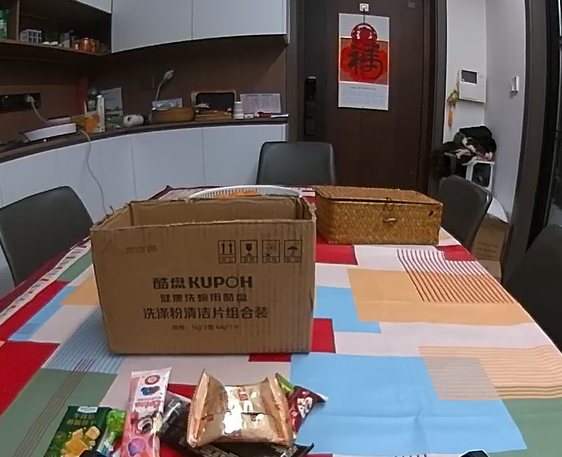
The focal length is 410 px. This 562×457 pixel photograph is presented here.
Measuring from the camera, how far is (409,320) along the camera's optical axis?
0.516m

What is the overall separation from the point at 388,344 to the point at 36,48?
2.074 metres

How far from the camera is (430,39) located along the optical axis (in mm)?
2422

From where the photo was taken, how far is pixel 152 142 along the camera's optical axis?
2.307m

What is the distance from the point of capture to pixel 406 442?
30.2 cm

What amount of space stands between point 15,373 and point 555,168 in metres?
2.219

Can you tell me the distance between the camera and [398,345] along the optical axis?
1.494ft

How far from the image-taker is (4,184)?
1.200 m

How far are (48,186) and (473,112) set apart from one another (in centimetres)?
242.0

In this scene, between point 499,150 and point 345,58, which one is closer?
point 499,150

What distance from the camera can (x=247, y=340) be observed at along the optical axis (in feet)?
1.403

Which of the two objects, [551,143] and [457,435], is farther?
[551,143]

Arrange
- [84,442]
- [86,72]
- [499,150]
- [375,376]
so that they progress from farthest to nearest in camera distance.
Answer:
[86,72] → [499,150] → [375,376] → [84,442]

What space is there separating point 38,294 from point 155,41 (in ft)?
6.458

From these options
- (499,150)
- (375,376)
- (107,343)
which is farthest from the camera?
(499,150)

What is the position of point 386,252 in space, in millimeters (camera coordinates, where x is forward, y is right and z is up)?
(780, 205, -42)

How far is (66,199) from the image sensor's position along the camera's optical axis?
1.180 meters

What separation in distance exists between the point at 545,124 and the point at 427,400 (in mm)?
2005

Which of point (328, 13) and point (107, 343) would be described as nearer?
point (107, 343)

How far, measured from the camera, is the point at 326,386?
380mm

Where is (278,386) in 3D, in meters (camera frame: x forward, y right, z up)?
(0.323, -0.003, -0.130)

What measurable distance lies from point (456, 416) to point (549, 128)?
198.7 centimetres

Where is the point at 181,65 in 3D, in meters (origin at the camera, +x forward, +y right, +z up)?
(2.434, -0.615, 1.070)
